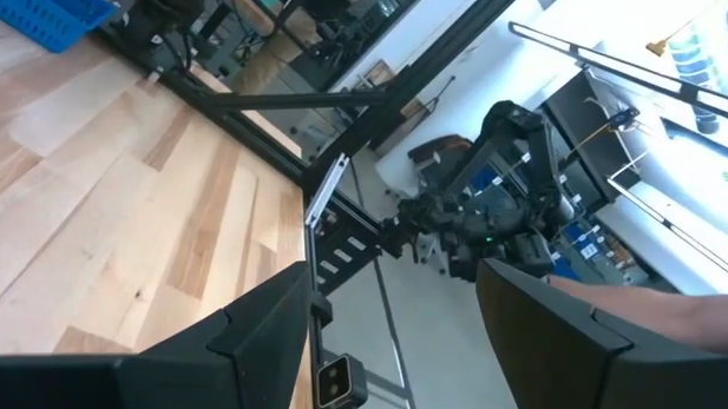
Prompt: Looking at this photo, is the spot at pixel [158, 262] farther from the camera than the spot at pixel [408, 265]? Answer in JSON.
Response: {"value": false}

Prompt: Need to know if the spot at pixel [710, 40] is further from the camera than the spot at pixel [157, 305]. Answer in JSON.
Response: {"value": true}

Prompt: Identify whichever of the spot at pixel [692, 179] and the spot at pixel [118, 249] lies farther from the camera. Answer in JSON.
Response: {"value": "spot at pixel [692, 179]"}

